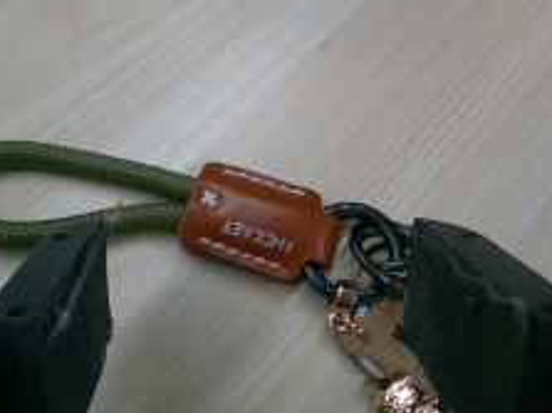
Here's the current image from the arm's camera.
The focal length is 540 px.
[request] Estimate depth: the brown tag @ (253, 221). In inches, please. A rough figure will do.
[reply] 5
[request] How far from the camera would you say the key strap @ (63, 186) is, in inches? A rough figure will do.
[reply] 5
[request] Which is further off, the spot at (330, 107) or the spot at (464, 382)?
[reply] spot at (330, 107)
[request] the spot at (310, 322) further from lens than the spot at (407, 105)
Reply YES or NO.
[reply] NO
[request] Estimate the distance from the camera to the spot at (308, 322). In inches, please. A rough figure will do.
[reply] 5
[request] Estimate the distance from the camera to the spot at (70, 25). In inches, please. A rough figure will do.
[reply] 6
